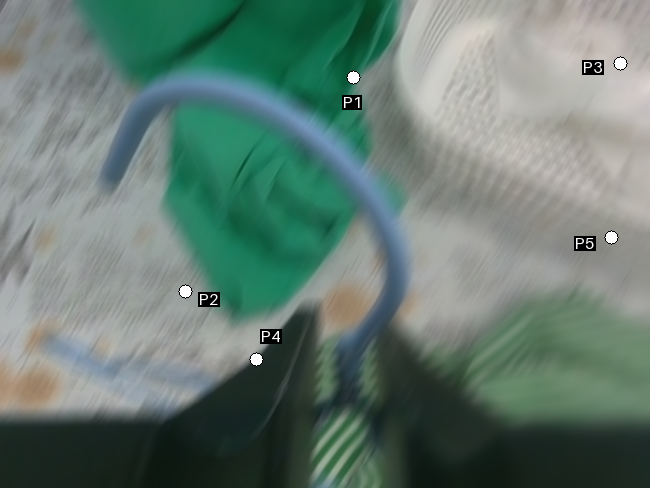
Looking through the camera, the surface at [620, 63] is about 47.8cm away.
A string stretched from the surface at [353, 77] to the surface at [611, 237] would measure 25.0cm.
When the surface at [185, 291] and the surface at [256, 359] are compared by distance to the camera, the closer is the surface at [256, 359].
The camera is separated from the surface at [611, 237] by 43.8cm.
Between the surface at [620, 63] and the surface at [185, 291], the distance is 42.8cm.
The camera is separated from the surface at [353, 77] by 38.6cm.
